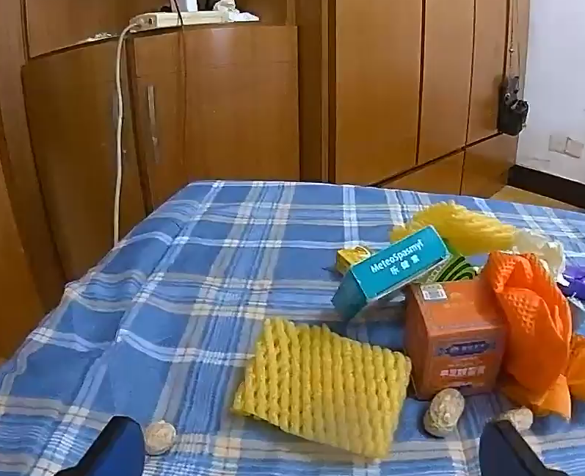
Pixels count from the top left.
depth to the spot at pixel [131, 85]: 794 mm
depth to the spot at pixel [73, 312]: 292 mm
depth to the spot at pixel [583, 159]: 1927 mm
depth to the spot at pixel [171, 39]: 763 mm
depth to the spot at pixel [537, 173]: 2107 mm
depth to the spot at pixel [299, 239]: 402 mm
